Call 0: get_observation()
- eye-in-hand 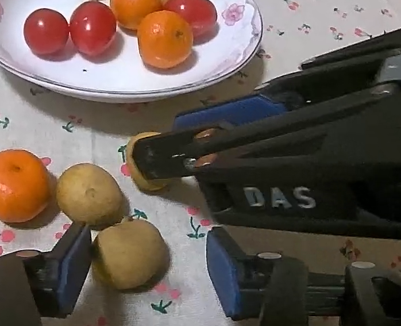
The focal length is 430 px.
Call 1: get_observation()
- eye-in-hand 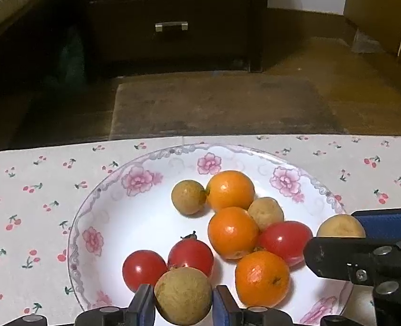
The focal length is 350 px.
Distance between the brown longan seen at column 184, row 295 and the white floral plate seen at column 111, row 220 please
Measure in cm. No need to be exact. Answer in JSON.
{"result_cm": 12}
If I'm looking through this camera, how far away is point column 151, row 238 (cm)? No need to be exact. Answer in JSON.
{"result_cm": 24}
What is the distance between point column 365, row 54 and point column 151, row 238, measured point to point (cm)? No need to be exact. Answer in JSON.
{"result_cm": 126}
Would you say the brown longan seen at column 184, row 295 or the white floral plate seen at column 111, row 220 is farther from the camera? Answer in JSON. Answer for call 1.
{"result": "white floral plate"}
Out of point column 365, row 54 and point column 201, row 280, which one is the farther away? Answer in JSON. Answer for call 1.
{"result": "point column 365, row 54"}
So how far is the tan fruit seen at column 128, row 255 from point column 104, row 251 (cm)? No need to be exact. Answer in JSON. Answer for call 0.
{"result_cm": 1}
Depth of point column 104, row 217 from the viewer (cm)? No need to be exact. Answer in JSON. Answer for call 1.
{"result_cm": 24}
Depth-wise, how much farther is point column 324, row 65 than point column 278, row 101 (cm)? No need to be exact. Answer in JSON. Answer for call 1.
{"result_cm": 72}
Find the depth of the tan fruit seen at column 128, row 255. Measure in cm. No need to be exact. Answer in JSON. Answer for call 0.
{"result_cm": 16}
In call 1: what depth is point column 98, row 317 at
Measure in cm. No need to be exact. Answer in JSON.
{"result_cm": 9}
